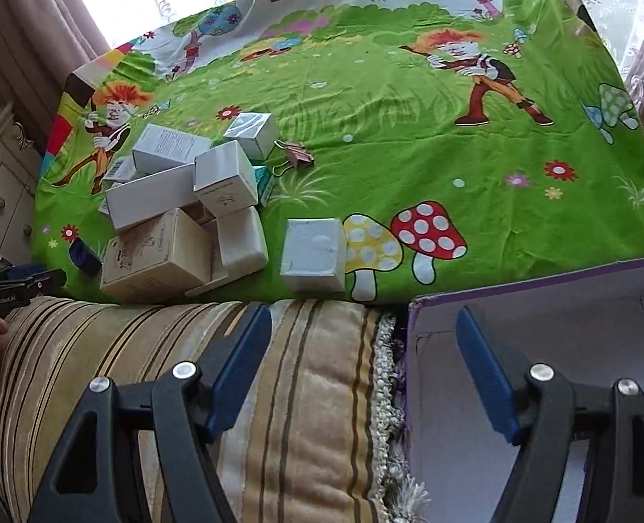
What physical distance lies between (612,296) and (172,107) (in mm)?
618

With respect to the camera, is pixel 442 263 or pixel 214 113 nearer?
pixel 442 263

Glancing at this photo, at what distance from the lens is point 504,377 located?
7.0 cm

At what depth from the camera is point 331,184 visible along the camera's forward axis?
11.29 inches

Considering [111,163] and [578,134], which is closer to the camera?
[578,134]

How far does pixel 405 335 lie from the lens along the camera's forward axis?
8.43 inches

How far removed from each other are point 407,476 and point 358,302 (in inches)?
5.13

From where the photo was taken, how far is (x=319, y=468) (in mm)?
131

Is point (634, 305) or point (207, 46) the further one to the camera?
point (207, 46)

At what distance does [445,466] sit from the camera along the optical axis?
0.539ft

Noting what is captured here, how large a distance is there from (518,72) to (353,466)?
45.6 centimetres

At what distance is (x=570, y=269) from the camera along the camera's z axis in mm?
193

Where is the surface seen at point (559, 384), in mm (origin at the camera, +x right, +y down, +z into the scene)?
(58, 34, 61)

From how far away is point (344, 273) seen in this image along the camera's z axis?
24.2 cm

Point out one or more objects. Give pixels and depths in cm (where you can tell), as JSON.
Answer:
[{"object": "purple-rimmed bin", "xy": [543, 290], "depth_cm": 19.6}, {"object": "striped cushion", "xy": [151, 367], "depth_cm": 17.2}, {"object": "pink binder clip", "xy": [297, 156], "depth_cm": 29.4}, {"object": "blue box", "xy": [84, 257]}, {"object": "white cube carton", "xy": [315, 253], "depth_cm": 21.8}]

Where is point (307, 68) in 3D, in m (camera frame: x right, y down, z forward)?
(-0.029, -0.271, 0.401)

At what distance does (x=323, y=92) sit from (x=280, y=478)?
387mm

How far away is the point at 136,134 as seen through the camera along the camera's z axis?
1.439 ft
